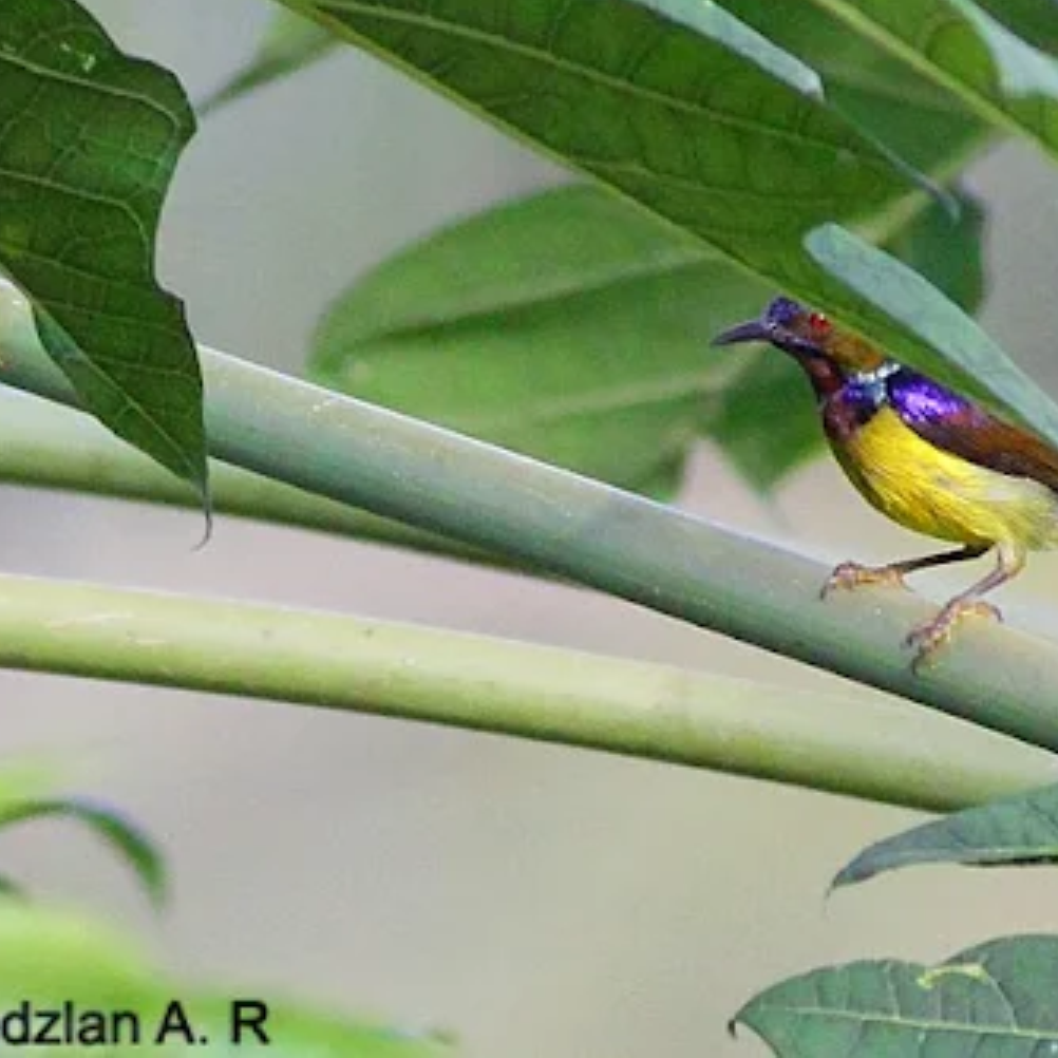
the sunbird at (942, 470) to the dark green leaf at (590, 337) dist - 107 mm
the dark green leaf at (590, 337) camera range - 992 mm
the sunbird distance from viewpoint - 1032 mm
